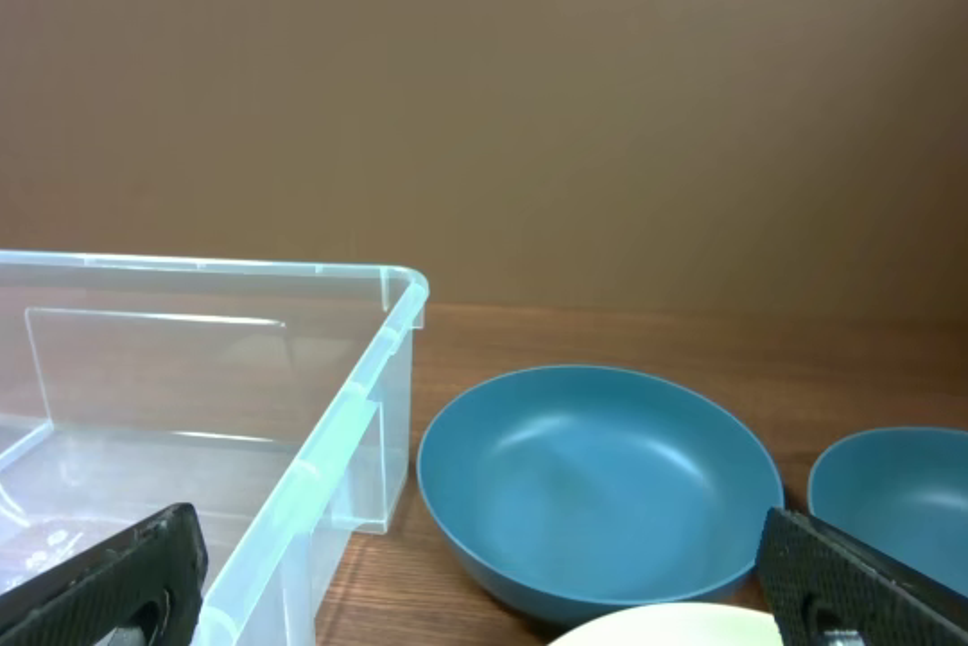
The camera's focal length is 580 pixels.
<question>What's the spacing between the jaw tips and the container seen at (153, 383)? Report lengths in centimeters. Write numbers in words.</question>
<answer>thirty-nine centimetres</answer>
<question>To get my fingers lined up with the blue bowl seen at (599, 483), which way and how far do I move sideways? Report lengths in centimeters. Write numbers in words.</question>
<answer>right by seven centimetres</answer>
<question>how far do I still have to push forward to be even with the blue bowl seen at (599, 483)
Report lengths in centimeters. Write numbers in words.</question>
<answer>twenty-three centimetres</answer>
